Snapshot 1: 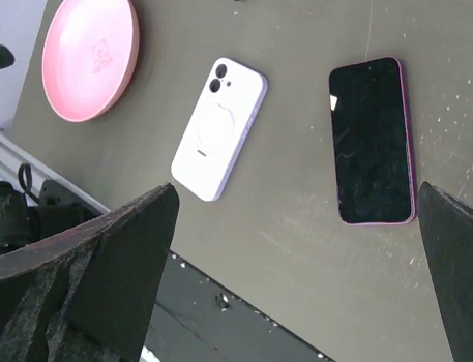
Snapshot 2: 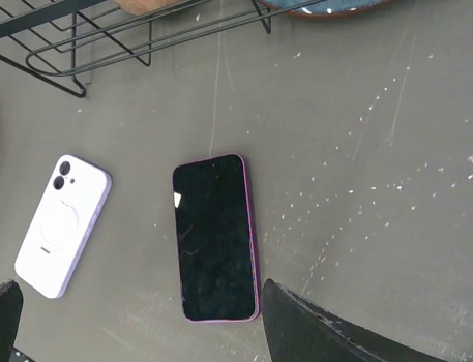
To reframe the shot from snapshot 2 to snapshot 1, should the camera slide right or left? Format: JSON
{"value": "left"}

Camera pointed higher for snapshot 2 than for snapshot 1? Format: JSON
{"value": "yes"}

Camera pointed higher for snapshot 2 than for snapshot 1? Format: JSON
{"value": "yes"}

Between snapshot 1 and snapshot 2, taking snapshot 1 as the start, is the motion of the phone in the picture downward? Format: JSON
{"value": "yes"}

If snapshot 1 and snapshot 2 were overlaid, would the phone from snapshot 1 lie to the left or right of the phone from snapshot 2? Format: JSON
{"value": "right"}

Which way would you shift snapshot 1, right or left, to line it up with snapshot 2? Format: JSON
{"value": "left"}

